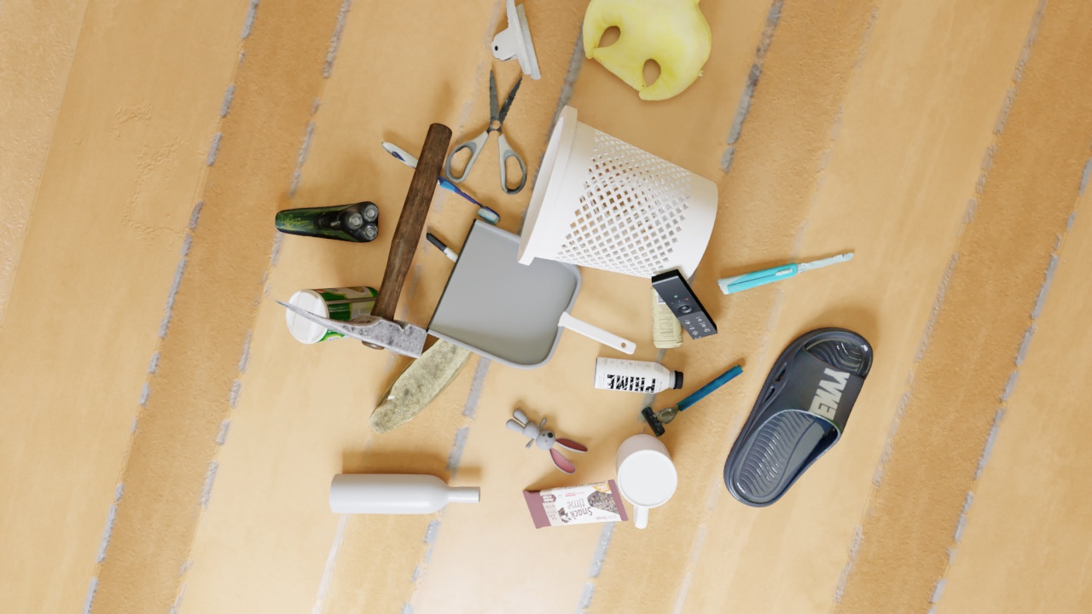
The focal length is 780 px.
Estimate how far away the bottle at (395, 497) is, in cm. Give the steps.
Edges: (329, 494), (480, 494)
Actual size across the view ~ 20.2 cm
Size in the image = 480 - 329 = 151 px
Depth = focal length * actual size / size in the image = 780 * 20.2 / 151 = 104.3 cm
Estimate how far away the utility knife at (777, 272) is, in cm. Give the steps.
Edges: (719, 288), (853, 254)
Actual size across the view ~ 18.1 cm
Size in the image = sqrt((853 - 719)**2 + (288 - 254)**2) = 138 px
Depth = focal length * actual size / size in the image = 780 * 18.1 / 138 = 102.3 cm
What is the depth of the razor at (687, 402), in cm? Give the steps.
Edges: (653, 432), (740, 365)
Actual size across the view ~ 14.6 cm
Size in the image = sqrt((740 - 653)**2 + (432 - 365)**2) = 110 px
Depth = focal length * actual size / size in the image = 780 * 14.6 / 110 = 103.5 cm
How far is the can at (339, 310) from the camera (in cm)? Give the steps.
Edges: (284, 314), (372, 309)
Actual size across the view ~ 11.2 cm
Size in the image = sqrt((372 - 284)**2 + (314 - 309)**2) = 88 px
Depth = focal length * actual size / size in the image = 780 * 11.2 / 88 = 99.3 cm
